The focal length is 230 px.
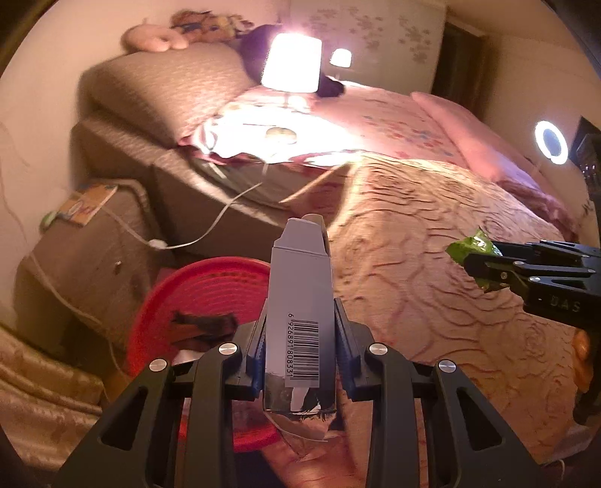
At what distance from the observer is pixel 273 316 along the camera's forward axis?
92mm

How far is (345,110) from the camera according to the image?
998 millimetres

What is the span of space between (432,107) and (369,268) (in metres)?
1.658

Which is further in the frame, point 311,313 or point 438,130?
point 438,130

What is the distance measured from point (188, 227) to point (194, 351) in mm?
633

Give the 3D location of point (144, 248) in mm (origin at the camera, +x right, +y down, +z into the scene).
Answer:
(-541, -6, 670)

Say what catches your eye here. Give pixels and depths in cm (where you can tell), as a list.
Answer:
- brown box [94, 240]
- rose-patterned cover [432, 270]: 19.2 cm
- long grey carton [302, 300]: 9.9 cm
- wrapper [471, 250]: 14.3 cm
- lit lamp [292, 62]: 48.9 cm
- red trash basket [210, 297]: 26.3 cm

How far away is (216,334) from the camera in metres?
0.238

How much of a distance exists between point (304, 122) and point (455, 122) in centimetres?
82.4

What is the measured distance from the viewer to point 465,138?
75.8 cm

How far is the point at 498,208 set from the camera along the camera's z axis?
29.6 centimetres

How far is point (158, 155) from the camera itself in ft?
1.979

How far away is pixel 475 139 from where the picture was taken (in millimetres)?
707

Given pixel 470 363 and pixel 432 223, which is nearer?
pixel 470 363

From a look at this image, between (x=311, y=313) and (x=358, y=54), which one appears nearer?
(x=311, y=313)

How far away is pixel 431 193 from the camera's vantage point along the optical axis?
0.280m

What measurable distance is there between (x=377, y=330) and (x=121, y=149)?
83.4 centimetres

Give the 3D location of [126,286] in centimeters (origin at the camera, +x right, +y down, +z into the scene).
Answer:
(-57.4, 11.9, 60.2)
